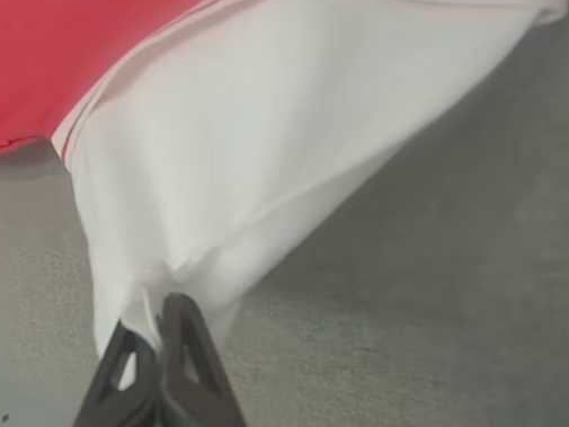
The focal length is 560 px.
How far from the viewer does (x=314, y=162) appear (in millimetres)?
139

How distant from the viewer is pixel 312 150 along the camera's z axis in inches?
5.48

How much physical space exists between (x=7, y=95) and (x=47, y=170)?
0.138 ft

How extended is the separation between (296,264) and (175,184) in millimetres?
42

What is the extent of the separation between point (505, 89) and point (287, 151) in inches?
1.85

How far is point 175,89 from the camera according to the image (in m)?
0.166

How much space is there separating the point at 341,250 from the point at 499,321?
0.040 meters

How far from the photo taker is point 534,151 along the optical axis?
0.130m

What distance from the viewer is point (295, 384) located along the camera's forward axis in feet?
0.568

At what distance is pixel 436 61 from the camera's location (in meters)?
0.128

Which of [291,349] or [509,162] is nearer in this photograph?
[509,162]

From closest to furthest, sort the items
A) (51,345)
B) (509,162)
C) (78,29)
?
(509,162) → (78,29) → (51,345)

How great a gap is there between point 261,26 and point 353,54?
0.029 metres

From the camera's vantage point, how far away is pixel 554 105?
0.128m

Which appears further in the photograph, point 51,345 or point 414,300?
point 51,345

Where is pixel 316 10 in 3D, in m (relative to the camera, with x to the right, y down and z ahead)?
(0.007, -0.049, 0.143)

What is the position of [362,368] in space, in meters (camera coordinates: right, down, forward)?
(0.020, 0.042, 0.159)

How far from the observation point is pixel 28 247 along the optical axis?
285 millimetres

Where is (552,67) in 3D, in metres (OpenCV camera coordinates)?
(0.053, -0.030, 0.128)

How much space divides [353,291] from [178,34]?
0.092 meters

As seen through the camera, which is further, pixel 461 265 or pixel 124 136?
pixel 124 136

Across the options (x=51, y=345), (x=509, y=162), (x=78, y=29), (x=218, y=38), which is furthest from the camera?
(x=51, y=345)

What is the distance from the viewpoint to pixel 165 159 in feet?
0.530
